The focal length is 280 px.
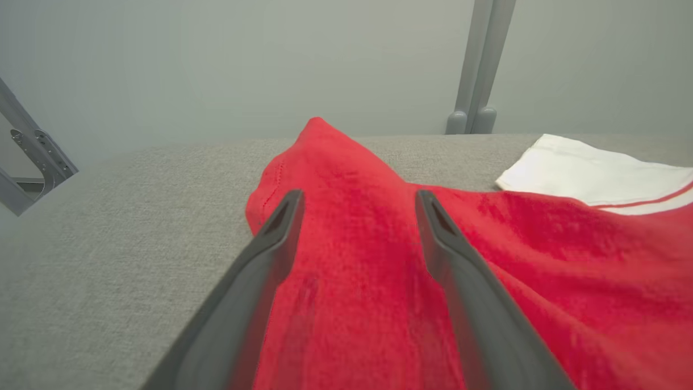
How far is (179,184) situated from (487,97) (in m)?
0.561

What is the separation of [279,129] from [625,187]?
1.867 feet

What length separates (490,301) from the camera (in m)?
0.064

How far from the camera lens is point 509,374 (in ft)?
0.175

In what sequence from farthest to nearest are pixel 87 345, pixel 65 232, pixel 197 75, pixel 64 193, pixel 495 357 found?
pixel 197 75, pixel 64 193, pixel 65 232, pixel 87 345, pixel 495 357

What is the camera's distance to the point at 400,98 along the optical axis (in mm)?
551

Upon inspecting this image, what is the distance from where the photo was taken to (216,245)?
18.7 centimetres

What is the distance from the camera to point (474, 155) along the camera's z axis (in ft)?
0.839

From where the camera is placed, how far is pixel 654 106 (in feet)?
1.732

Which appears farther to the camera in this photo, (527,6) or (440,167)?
(527,6)

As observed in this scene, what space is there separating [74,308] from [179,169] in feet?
0.450

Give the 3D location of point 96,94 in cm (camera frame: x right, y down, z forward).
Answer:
(-54.1, -21.7, 57.8)

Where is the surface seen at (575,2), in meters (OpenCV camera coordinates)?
(0.380, -0.320, 0.423)

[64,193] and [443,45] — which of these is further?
[443,45]

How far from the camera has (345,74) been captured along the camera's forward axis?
52.5 centimetres

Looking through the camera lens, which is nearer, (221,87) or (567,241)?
(567,241)

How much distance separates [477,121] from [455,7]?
233 millimetres

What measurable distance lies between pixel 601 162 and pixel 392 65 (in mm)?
375

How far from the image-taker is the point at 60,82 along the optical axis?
56.0cm

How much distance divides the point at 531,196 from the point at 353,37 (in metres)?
0.428

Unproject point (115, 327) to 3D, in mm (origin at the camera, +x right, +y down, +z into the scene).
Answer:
(-127, 73, 151)

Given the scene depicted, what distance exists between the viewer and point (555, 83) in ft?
1.702

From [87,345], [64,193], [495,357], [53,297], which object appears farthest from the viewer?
[64,193]
